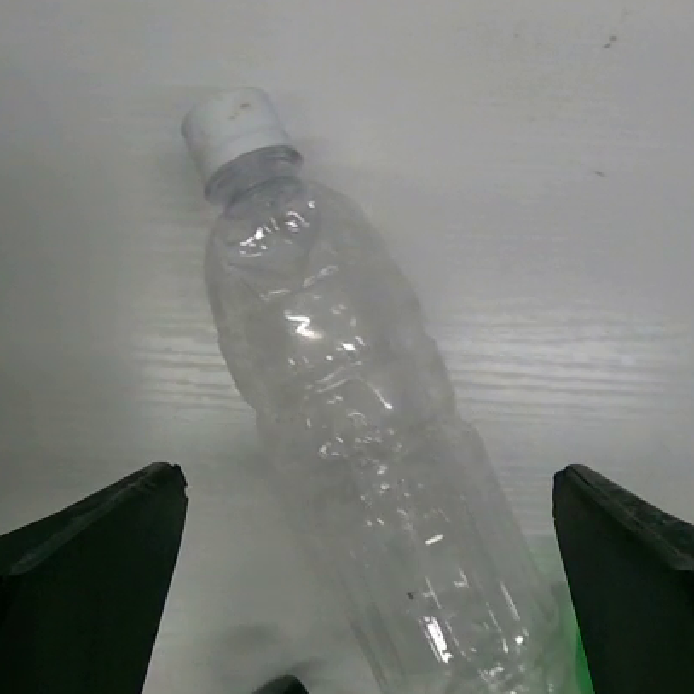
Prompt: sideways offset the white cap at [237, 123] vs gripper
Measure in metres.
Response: left by 0.046 metres

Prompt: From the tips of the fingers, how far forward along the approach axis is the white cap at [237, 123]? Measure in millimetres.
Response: 129 millimetres

